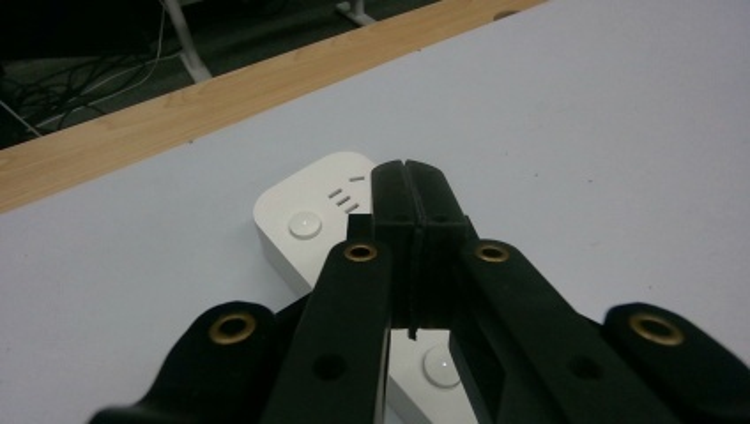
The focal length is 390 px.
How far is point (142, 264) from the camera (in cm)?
20.2
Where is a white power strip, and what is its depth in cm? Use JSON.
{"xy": [303, 207], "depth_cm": 18.2}
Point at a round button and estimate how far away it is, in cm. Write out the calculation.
Position in the image: (439, 366)
Edges: (431, 348), (446, 387)
Size in pixels = √((446 - 431)² + (387 - 348)²) = 42 px
Actual size ≈ 1.4 cm
Depth = focal length · actual size / size in pixels = 390 · 1.4 / 42 = 13.0 cm
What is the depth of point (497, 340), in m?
0.061
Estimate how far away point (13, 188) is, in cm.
26.1
